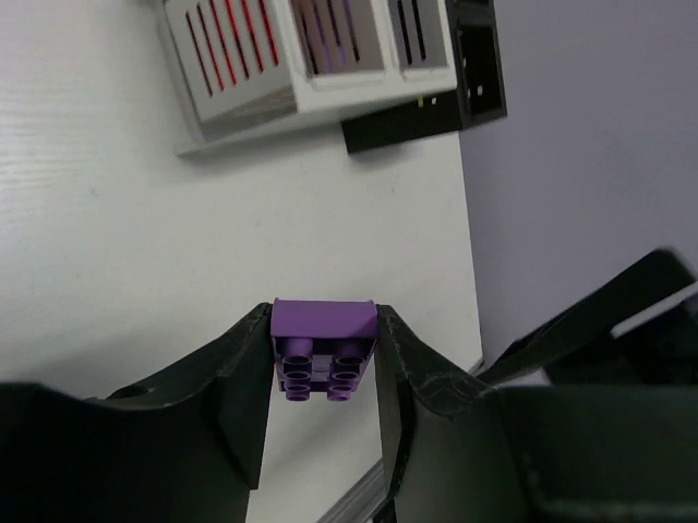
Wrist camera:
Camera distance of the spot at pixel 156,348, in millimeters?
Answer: 298 mm
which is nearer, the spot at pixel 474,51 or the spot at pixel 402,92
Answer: the spot at pixel 402,92
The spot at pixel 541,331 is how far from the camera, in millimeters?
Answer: 218 mm
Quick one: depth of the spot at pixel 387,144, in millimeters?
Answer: 415 mm
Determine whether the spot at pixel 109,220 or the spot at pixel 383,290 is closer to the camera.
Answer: the spot at pixel 109,220
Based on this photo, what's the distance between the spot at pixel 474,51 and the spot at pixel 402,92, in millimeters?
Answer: 181 mm
